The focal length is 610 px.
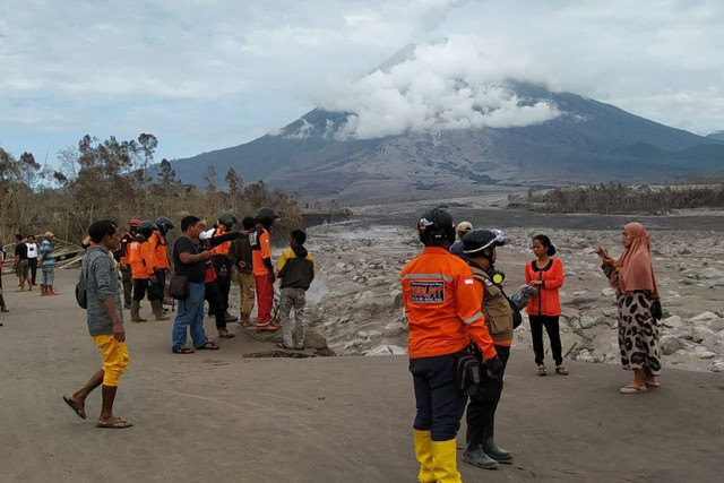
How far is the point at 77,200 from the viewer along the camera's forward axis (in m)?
28.7

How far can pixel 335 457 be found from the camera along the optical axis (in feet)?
15.1

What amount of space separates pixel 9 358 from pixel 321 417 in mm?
5238

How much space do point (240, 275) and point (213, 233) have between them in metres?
1.02

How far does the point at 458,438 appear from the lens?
16.8 feet

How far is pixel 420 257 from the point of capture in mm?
3990

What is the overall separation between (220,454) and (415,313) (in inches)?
74.7

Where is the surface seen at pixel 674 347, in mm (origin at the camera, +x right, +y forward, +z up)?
(4785, 9266, -1627)

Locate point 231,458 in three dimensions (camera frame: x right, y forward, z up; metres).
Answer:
(-0.97, 4.48, -1.61)

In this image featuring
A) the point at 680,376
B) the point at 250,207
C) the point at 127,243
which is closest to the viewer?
the point at 680,376

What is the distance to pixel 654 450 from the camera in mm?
4871

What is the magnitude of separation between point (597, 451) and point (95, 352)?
274 inches

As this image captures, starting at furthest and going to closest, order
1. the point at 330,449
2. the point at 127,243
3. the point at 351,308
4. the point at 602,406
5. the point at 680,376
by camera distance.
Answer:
1. the point at 351,308
2. the point at 127,243
3. the point at 680,376
4. the point at 602,406
5. the point at 330,449

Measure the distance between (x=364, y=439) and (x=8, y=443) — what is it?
9.23ft

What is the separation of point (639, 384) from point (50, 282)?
14601mm

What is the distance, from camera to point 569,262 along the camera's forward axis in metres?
23.7

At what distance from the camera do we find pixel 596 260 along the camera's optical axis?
25.1 m

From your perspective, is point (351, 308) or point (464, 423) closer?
point (464, 423)

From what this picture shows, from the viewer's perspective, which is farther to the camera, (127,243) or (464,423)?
(127,243)

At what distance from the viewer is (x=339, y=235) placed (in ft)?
161

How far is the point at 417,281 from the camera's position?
13.1 feet

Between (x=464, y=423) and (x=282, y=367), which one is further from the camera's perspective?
(x=282, y=367)

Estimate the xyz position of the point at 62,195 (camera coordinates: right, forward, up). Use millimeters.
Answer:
(-16271, 32938, 2522)
